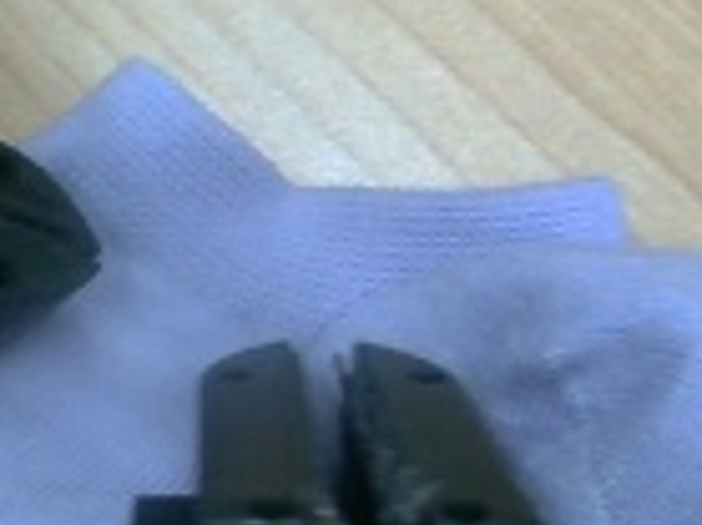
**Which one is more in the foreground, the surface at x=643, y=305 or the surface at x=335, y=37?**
The surface at x=643, y=305.

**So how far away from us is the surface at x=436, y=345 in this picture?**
100 mm.

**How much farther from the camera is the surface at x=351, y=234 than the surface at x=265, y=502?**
34 mm.

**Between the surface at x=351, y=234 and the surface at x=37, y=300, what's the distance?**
31 mm.

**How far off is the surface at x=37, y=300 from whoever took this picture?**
100 mm.

